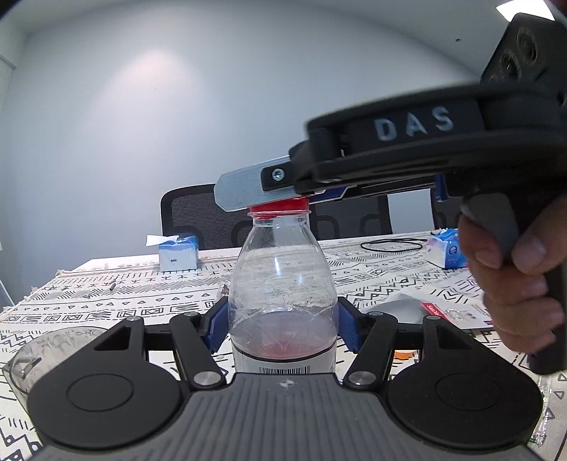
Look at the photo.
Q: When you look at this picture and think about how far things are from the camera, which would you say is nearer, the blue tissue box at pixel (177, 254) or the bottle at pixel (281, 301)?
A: The bottle, by the look of it.
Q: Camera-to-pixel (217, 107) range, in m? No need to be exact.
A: I'd say 1.5 m.
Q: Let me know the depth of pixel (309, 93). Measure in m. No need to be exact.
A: Estimated at 1.7 m.
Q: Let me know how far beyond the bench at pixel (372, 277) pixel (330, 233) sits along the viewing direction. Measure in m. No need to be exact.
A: Looks like 0.7 m.
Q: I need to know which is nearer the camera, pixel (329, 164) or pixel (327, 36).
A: Pixel (329, 164) is the nearer one.
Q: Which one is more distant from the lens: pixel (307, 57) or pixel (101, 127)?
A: Pixel (307, 57) is farther.
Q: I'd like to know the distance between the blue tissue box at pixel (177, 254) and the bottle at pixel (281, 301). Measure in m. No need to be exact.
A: Roughly 0.6 m in a straight line.
